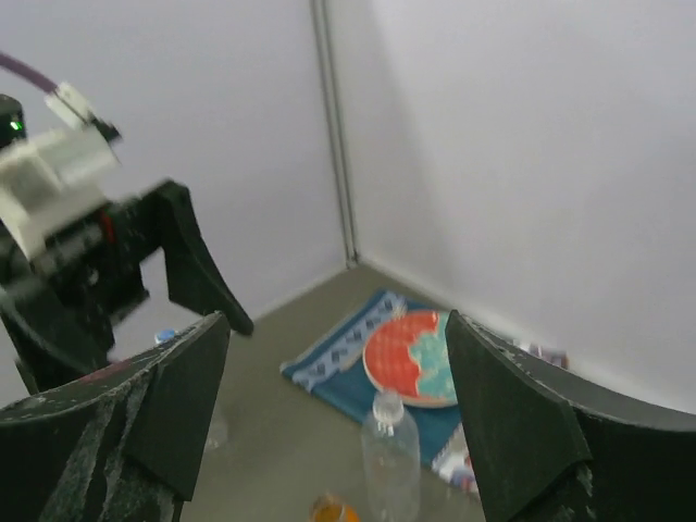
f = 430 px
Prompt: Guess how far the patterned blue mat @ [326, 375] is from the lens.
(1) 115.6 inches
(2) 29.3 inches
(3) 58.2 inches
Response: (2)

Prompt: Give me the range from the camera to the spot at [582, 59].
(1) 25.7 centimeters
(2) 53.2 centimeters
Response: (2)

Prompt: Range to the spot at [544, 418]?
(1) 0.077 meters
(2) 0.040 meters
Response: (1)

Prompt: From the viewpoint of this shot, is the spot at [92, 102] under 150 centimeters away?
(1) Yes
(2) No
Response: (1)

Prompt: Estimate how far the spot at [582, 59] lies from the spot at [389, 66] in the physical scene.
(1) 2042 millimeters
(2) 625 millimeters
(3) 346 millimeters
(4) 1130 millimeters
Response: (3)

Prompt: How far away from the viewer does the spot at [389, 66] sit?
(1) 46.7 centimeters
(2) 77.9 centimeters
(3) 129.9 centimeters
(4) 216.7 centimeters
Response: (2)

